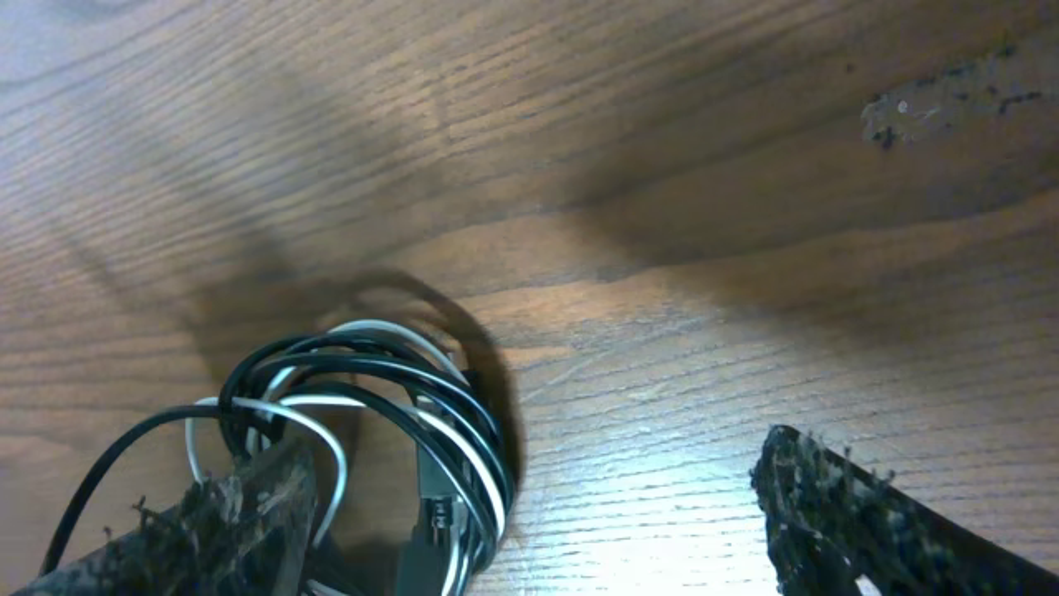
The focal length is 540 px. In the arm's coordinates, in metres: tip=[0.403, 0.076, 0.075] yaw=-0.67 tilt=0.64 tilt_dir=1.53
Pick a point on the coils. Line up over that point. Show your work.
Coils: pixel (447, 406)
Going straight down, the gripper lands at: (627, 424)
Offset right in the picture ≈ -0.054 m
Offset up in the picture ≈ 0.005 m
Picture right, in the arm's axes = (cos(yaw), sin(yaw)) = (cos(-0.67), sin(-0.67)) = (0.784, -0.621)
Picture up, in the arm's axes = (-sin(yaw), cos(yaw)) = (0.621, 0.784)
Move = offset right * picture right + offset up * picture up = -0.054 * (0.784, -0.621) + 0.005 * (0.621, 0.784) = (-0.039, 0.037) m
Target = tip + move = (0.403, 0.076) + (-0.039, 0.037) = (0.364, 0.113) m
Distance to move = sqrt((-0.039)^2 + 0.037^2) = 0.054 m
Already lined up (within 0.02 m)? 0.054 >= 0.02, so no
